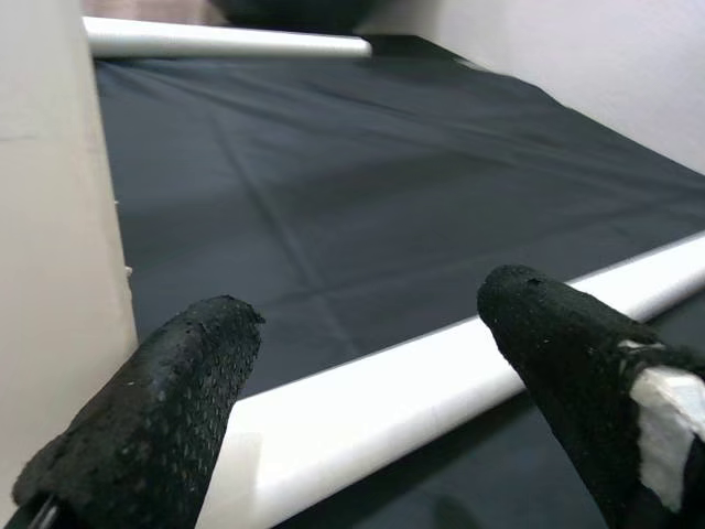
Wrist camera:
- Where along the depth axis is the spot at pixel (368, 215), counting from the camera?
- approximately 299 mm
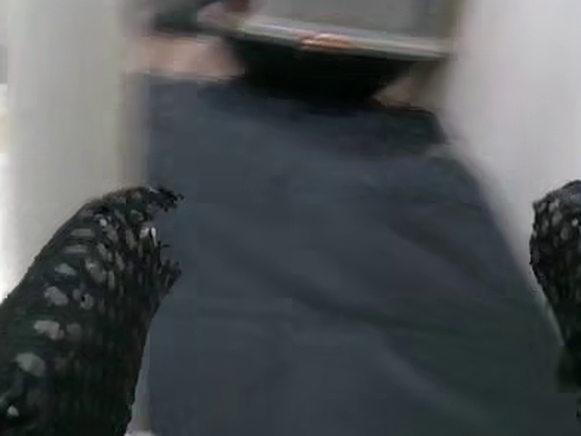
- Where along the depth axis is the spot at pixel (264, 218), counting from the camera?
- approximately 489 mm
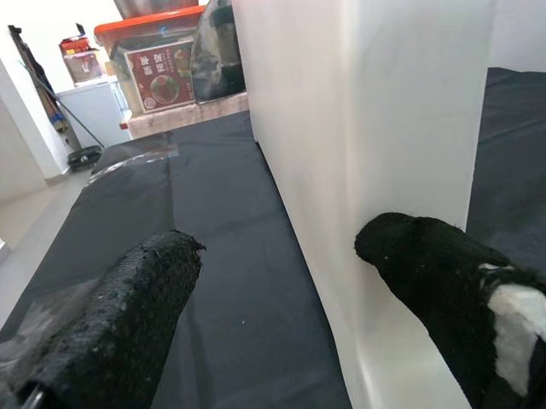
- Where along the depth axis is the spot at pixel (404, 65), counting from the camera?
- approximately 83 mm
